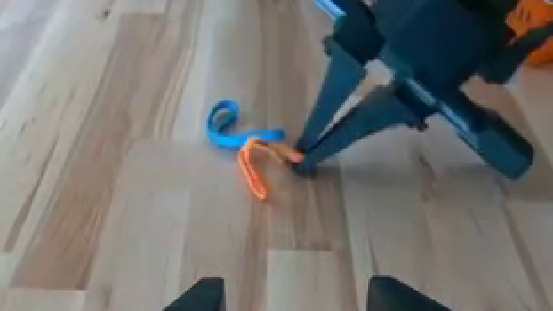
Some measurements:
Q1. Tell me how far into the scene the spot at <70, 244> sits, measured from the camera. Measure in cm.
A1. 29.2 centimeters

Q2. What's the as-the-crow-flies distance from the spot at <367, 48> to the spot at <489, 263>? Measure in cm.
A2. 12.8 centimeters

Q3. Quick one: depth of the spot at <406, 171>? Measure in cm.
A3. 35.1 centimeters

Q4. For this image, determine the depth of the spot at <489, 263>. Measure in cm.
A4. 29.7 centimeters

